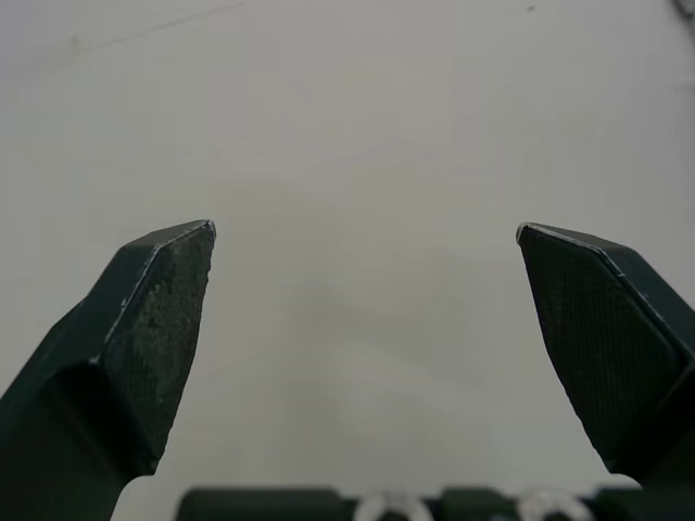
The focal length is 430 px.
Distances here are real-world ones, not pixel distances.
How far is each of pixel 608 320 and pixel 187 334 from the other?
73 millimetres

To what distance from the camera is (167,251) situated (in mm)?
71

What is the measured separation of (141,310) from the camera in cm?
6.2

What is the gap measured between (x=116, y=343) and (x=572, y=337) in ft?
0.24

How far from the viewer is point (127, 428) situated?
60mm

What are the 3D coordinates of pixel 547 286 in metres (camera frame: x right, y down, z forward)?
(0.041, 0.006, 0.086)

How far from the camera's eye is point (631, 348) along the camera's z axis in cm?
6.2

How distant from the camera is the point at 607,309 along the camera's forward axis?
0.219 ft

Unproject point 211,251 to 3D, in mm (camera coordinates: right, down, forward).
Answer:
(-31, -1, 98)

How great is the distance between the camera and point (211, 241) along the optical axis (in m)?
0.10

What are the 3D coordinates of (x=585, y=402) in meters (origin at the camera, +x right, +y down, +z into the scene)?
(0.041, 0.025, 0.073)

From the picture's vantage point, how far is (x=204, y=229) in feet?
0.30

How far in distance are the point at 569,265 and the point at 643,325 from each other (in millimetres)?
19

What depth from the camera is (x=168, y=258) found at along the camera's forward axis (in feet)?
0.23

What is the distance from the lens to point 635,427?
6.2 centimetres
